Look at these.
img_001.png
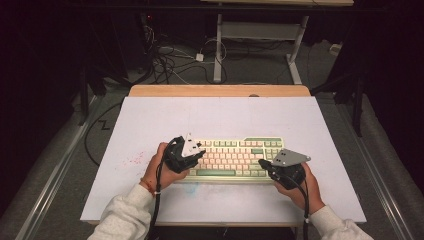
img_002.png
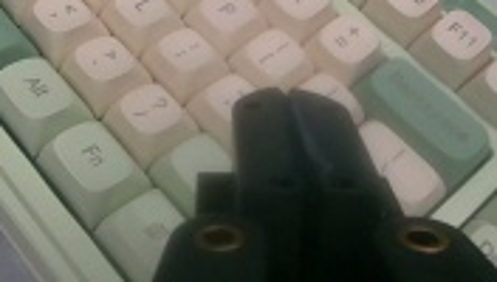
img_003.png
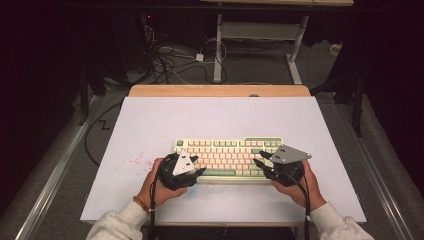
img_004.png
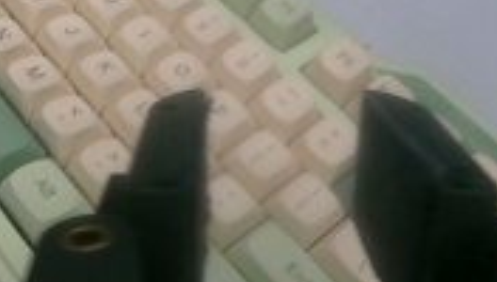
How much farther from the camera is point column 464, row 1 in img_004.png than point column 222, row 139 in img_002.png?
15.6 cm
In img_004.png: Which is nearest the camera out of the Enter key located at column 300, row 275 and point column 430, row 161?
point column 430, row 161
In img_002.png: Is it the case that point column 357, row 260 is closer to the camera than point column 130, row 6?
yes
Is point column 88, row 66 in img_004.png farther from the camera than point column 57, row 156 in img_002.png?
yes
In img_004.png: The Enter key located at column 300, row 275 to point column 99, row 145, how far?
6.5 cm
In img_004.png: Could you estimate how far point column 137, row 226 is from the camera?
7.5 cm
